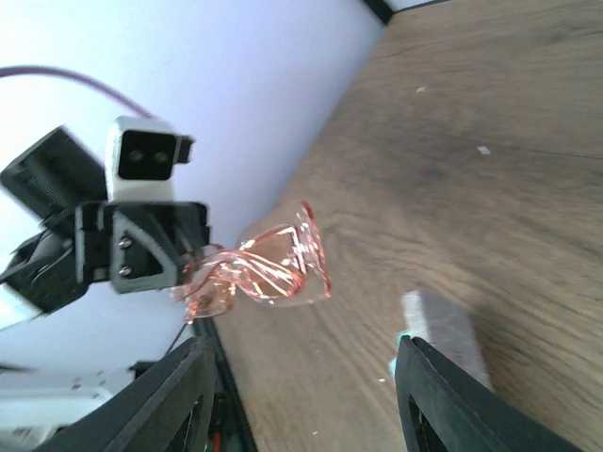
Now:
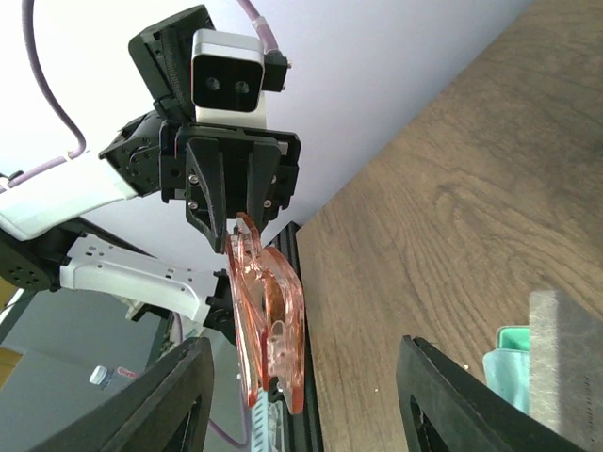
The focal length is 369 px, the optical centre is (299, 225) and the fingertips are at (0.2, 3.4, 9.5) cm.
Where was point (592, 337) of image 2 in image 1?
[454, 318]
